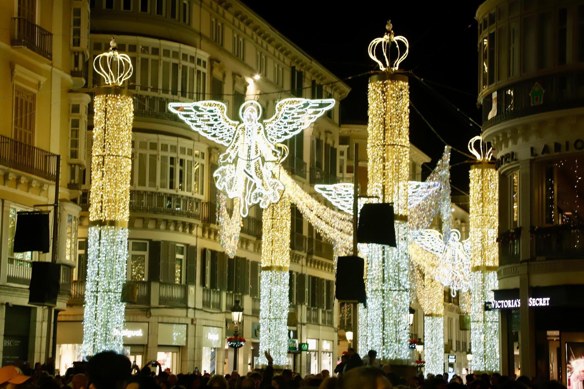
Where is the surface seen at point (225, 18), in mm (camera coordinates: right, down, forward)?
(-2884, -7678, 47219)

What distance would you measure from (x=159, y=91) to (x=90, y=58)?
3066 mm

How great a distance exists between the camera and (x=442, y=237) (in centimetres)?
5762

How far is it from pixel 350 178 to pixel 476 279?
117 ft

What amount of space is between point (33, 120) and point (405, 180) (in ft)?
44.4

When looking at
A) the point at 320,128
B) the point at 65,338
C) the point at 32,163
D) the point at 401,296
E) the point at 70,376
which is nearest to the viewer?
the point at 70,376

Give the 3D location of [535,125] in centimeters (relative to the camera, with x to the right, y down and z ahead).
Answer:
(615, -174, 2739)

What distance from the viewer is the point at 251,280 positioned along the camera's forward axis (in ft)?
164

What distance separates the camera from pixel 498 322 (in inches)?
1282

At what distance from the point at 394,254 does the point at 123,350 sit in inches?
411

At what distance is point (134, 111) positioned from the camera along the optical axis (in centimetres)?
4300

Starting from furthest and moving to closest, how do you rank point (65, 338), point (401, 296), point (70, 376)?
point (65, 338)
point (401, 296)
point (70, 376)

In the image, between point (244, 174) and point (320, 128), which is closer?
point (244, 174)

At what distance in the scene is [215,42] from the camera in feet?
151

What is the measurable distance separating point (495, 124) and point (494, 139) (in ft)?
2.75

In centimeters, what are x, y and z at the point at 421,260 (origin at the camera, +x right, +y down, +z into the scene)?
(556, 283, 4650)

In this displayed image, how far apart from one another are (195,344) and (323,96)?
69.0ft

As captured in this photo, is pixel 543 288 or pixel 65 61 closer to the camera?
pixel 543 288

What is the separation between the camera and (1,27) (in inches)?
1205

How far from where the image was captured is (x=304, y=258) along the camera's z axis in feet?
185

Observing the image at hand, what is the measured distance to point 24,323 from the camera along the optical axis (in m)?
32.7

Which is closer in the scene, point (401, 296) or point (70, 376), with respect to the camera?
point (70, 376)

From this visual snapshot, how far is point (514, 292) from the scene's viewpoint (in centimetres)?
2838
